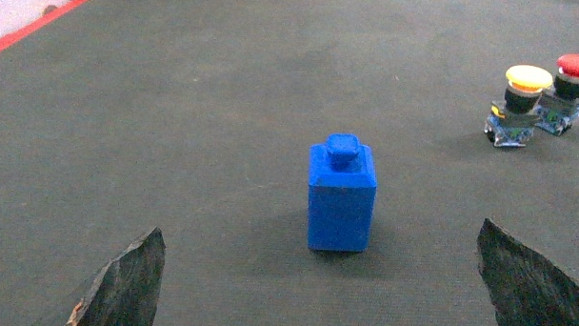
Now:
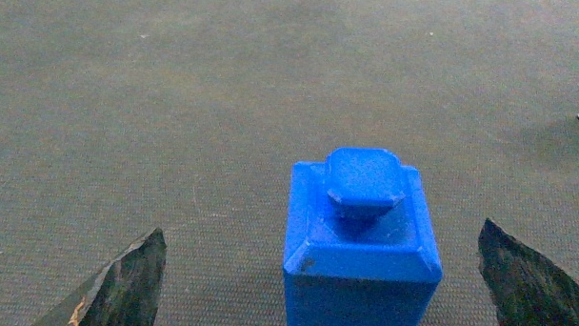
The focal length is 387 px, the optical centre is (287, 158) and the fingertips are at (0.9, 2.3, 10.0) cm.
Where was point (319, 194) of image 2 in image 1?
[323, 155]
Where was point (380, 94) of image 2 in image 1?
[360, 118]
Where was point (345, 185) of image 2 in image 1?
[334, 147]
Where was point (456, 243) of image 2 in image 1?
[401, 199]
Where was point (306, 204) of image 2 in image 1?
[320, 159]
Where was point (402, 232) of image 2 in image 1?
[359, 168]
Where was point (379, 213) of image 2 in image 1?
[349, 159]
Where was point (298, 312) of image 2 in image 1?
[315, 210]
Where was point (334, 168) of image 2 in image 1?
[331, 141]
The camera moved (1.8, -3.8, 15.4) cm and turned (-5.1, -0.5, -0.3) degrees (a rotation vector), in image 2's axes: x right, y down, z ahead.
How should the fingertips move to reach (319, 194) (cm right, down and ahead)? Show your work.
Same point in image 1: (323, 155)
Lens distortion: small
Corrected for the turn = (323, 155) rotated by (5.1, 0.5, 0.3) degrees = (327, 121)
Parallax in y = 121 - 194 = -73 px
Pixels from centre = 121 - 158 = -37 px
Depth = (focal length · move down - pixels from centre · move ahead) / parallax = (387 · (-3.8) - (-37) · 15.4) / (-73) = (-1470.6 - (-569.8)) / (-73) = -900.8 / (-73) = 12.3 cm
Right of the camera = (x - centre x) · depth / focal length = (319 - 287) · 12.3 / 387 = 1.0 cm
Down from the camera = (y - centre y) · depth / focal length = (194 - 158) · 12.3 / 387 = 1.1 cm
From the fingertips = (right, down, depth) - fingertips = (1.0, 1.1, 12.3) - (0.9, 2.3, 10.0) = (0.1, -1.2, 2.3) cm
Is that point where the fingertips would close? no
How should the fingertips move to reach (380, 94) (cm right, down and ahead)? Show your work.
Same point in image 1: (360, 118)
Lens distortion: small, but the point shifts too little to triangulate reliably
Estimated depth ≈ 30.5 cm
Right of the camera = (x - centre x) · depth / focal length = (380 - 287) · 30.5 / 387 = 7.3 cm
Down from the camera = (y - centre y) · depth / focal length = (94 - 158) · 30.5 / 387 = -5.0 cm
From the fingertips = (right, down, depth) - fingertips = (7.3, -5.0, 30.5) - (0.9, 2.3, 10.0) = (6.4, -7.3, 20.5) cm
Is that point where the fingertips would close? no
